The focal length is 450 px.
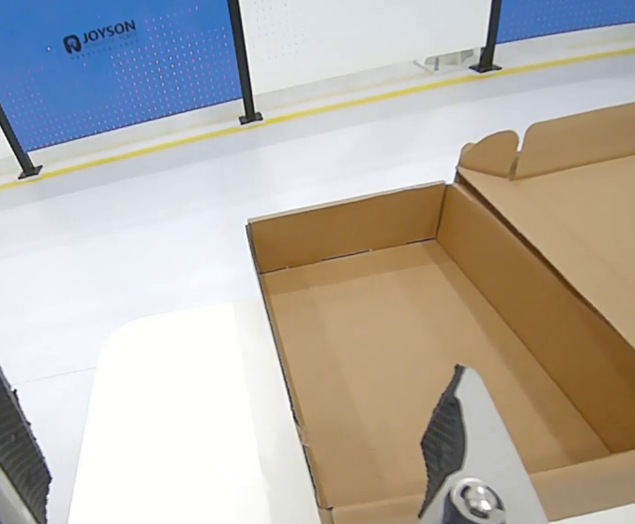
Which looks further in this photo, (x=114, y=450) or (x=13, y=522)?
(x=114, y=450)

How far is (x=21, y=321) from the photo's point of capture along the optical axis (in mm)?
1507

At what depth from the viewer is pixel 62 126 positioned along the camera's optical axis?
2.68 meters

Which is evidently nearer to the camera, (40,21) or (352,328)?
(352,328)

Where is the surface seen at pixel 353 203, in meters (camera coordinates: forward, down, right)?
(0.495, -0.059, 0.035)

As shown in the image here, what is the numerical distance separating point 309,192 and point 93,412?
1848mm

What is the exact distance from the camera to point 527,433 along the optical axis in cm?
34.2

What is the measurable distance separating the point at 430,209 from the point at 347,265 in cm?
10.2

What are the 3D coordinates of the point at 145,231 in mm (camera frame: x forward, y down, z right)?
(1975, -151, -768)

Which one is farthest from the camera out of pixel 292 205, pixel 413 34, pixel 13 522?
pixel 413 34

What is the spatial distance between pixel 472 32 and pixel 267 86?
1.23 meters

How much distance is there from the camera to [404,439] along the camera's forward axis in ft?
1.10

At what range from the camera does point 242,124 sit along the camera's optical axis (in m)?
2.90

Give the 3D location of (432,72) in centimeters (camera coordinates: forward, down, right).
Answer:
(318.7, -115.4, 68.8)

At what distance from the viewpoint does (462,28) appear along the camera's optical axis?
3.04 metres

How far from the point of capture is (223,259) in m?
1.77

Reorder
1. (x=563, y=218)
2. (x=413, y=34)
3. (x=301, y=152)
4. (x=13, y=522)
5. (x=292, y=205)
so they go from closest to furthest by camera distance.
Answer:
(x=13, y=522) < (x=563, y=218) < (x=292, y=205) < (x=301, y=152) < (x=413, y=34)

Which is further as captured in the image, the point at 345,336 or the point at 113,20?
the point at 113,20

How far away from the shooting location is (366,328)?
433 mm

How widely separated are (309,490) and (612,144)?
0.49 meters

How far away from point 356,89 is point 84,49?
5.448 feet

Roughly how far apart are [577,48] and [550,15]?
11.83 inches

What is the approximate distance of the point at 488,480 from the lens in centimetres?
9.4
